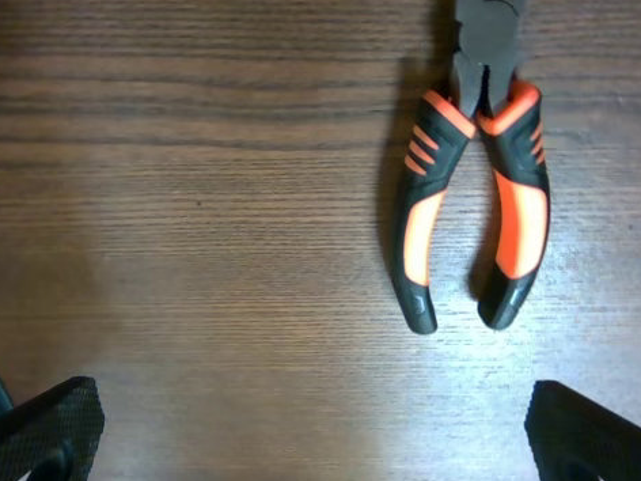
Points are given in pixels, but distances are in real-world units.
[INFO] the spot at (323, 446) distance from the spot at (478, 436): 0.08 m
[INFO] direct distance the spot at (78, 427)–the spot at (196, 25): 0.11 m
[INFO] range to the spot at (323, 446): 0.23 m
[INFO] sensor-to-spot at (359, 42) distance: 0.13 m
